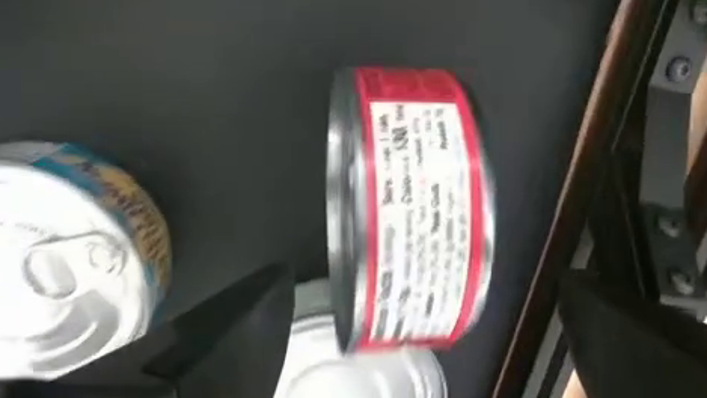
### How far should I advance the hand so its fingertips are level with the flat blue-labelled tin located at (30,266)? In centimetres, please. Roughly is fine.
4

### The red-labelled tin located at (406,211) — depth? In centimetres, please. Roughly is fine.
11

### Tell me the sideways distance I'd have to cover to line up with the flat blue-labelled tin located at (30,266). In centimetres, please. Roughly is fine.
left: 12

